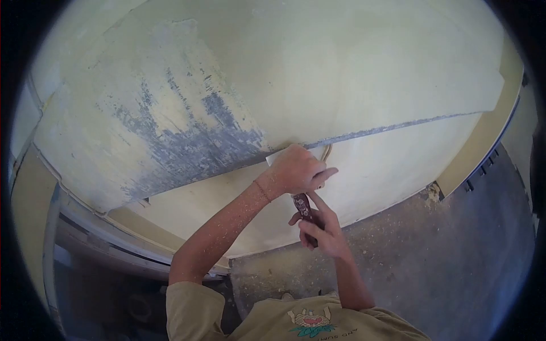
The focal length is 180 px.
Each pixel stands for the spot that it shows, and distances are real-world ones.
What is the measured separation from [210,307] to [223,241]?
12.3 cm

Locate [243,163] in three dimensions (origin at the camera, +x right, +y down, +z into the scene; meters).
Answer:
(-0.067, -0.019, 0.338)

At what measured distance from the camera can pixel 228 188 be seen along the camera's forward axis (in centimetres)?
51.7

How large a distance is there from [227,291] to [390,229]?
1.628 metres

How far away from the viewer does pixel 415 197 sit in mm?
1485

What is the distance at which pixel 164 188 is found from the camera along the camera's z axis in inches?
12.96

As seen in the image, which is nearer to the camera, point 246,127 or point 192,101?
point 192,101

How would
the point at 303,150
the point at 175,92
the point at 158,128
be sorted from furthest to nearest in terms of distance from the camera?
the point at 303,150 > the point at 158,128 > the point at 175,92

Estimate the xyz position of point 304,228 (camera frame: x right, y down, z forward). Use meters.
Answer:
(0.049, 0.099, 0.303)

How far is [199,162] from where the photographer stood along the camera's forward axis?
0.304 metres

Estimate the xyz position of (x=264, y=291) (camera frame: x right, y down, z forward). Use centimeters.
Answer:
(-10.9, 99.2, 122.6)

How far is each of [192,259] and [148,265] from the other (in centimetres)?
64.7

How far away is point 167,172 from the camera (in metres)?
0.298

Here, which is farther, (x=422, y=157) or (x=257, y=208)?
(x=422, y=157)

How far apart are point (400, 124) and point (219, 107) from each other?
1.379 ft

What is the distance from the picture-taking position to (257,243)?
48.49 inches

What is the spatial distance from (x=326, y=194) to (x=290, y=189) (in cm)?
51.6

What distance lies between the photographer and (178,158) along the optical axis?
27.9 cm

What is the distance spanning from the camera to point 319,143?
347mm

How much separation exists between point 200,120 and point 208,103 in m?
0.031

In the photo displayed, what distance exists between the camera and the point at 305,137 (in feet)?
1.061

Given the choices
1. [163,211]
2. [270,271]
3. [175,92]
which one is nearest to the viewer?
[175,92]

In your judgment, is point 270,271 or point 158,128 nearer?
point 158,128
